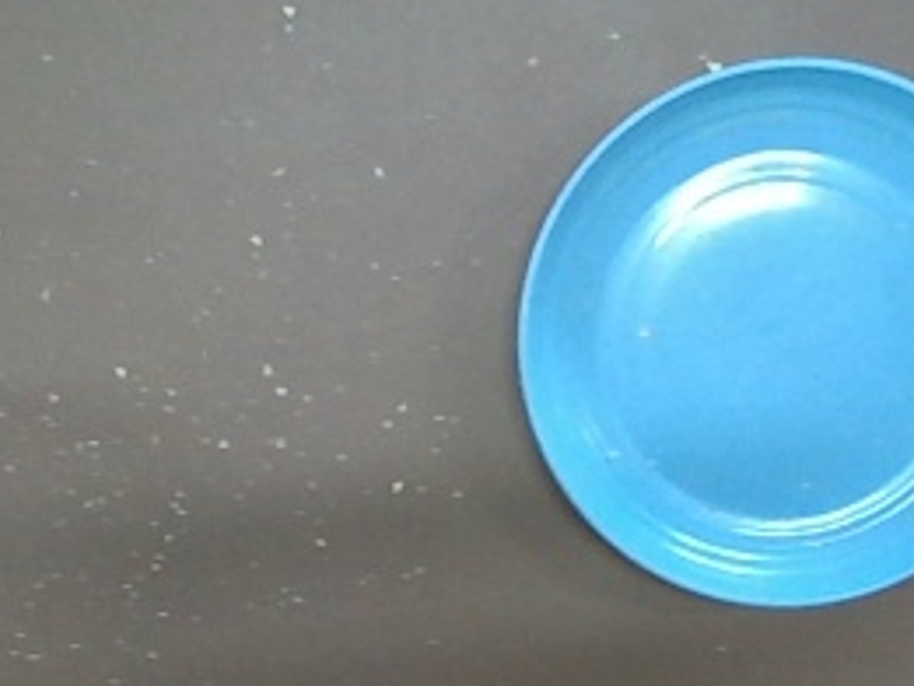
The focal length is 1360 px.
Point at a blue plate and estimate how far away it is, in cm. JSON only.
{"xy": [796, 292], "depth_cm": 50.5}
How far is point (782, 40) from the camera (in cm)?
49.8
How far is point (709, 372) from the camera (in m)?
0.51
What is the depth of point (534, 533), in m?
0.52
